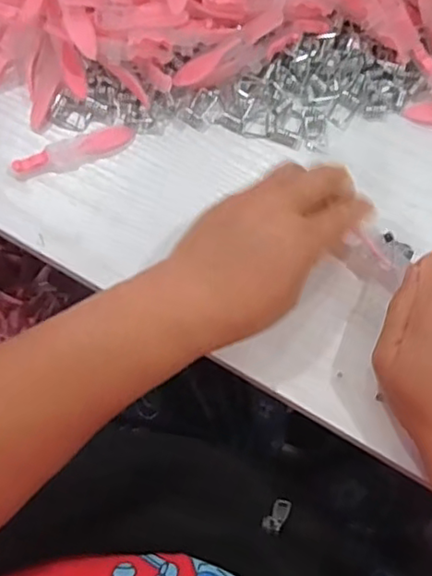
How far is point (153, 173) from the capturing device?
41.2cm

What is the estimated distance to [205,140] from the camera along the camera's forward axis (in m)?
0.42

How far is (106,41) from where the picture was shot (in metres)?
0.40

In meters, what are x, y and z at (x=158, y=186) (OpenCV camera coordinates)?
(-0.036, -0.066, 0.409)

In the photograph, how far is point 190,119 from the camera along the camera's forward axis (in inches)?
16.45

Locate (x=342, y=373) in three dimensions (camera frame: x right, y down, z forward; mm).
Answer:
(79, 52, 374)

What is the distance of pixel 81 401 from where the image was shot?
1.059 ft

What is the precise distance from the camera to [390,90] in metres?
0.41

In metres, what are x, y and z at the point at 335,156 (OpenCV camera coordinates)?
(0.082, -0.088, 0.414)

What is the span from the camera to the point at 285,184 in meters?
0.34

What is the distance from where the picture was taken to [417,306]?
337 millimetres

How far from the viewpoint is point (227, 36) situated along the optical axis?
39.7 cm
